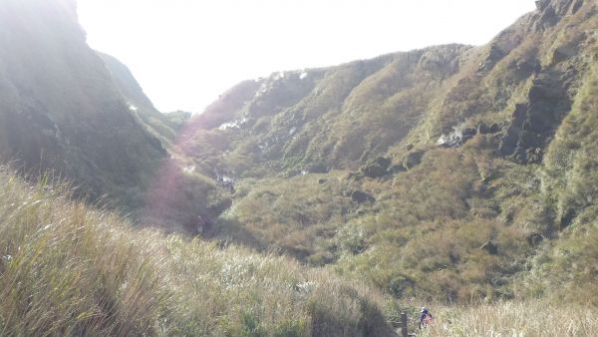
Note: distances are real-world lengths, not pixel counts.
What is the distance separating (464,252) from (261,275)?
13.2 meters

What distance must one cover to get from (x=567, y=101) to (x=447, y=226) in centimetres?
1009

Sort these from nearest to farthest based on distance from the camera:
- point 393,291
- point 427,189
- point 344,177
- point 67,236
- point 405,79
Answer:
point 67,236
point 393,291
point 427,189
point 344,177
point 405,79

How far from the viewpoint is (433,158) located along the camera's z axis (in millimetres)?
28562

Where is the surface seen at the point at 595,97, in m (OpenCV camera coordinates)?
(14.90, -3.58, 21.62)

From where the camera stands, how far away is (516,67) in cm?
3042

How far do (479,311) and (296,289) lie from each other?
122 inches

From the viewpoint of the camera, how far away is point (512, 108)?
1067 inches

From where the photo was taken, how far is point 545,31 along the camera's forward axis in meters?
31.3

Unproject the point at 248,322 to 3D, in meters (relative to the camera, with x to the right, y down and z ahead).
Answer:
(-0.62, 1.90, 5.32)

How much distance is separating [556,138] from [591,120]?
169 cm

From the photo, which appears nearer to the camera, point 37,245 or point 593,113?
point 37,245

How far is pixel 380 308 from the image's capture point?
9.21 metres

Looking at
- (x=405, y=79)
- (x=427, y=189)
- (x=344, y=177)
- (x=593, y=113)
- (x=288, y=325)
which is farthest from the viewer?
(x=405, y=79)

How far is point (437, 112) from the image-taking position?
3425 cm

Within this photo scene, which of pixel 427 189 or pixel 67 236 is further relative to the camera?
pixel 427 189

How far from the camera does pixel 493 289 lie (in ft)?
50.8

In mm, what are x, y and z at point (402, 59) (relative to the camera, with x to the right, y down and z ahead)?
(13043, -13799, 54406)

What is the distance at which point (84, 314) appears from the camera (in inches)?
121

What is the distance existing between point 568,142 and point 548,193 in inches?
133

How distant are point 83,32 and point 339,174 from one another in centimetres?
2919

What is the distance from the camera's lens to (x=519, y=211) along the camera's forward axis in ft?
64.1

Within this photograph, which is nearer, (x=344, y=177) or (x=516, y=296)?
(x=516, y=296)
